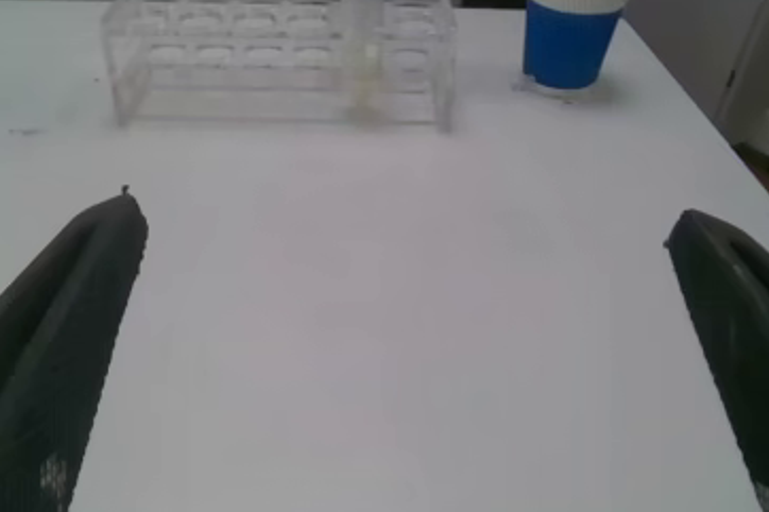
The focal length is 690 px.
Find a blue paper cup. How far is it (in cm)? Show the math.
Pixel: (574, 7)
Opposite edges: (527, 21), (614, 25)
Span in pixels = √((614 − 527)² + (25 − 21)²) = 87 px
True span ≈ 6.2 cm
Depth = focal length × true span ÷ span in pixels = 690 × 6.2 ÷ 87 = 49.2 cm
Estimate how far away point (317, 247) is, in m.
0.389
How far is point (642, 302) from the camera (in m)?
0.359
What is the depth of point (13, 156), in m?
0.458
